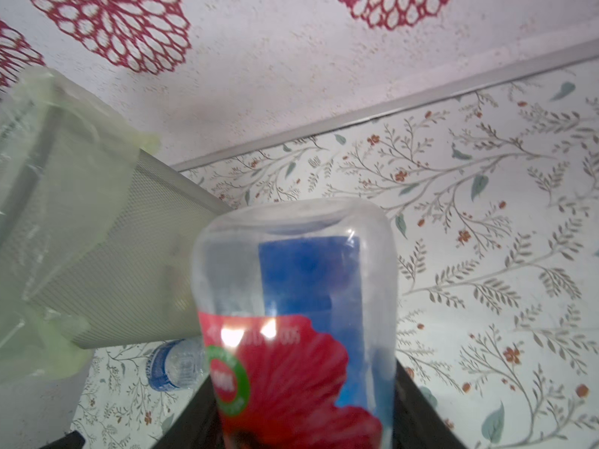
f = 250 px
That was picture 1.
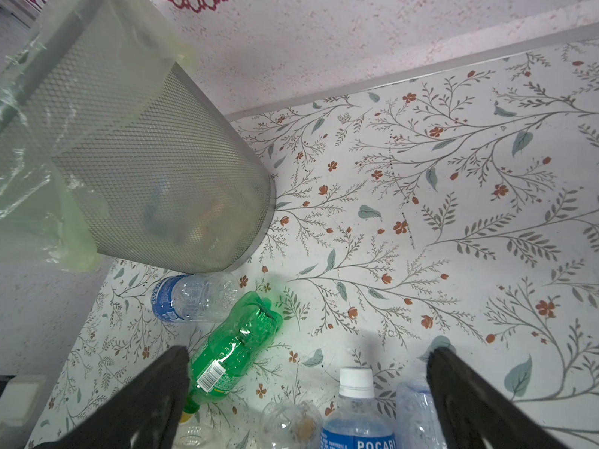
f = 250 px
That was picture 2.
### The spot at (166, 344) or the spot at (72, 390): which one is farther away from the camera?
The spot at (72, 390).

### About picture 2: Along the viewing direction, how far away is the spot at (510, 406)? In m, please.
0.065 m.

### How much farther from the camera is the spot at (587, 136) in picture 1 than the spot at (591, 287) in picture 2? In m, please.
0.049 m.

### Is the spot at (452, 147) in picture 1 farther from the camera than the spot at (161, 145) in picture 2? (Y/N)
Y.

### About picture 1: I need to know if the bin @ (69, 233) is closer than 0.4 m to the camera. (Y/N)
Y.

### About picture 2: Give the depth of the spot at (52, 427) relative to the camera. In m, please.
0.473 m.

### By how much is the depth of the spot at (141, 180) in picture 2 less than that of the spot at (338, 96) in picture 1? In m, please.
0.187 m.

